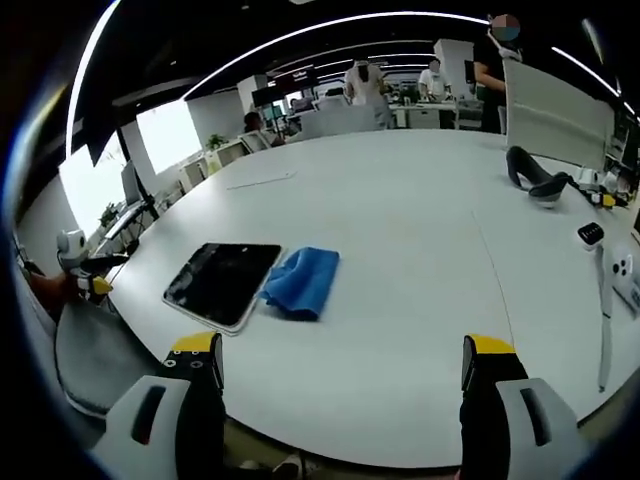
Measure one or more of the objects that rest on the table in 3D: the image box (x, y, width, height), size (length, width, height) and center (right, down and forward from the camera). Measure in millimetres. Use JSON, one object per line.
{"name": "blue cloth", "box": [260, 247, 80, 73], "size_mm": [90, 87, 39], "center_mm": [-20, 49, 251]}

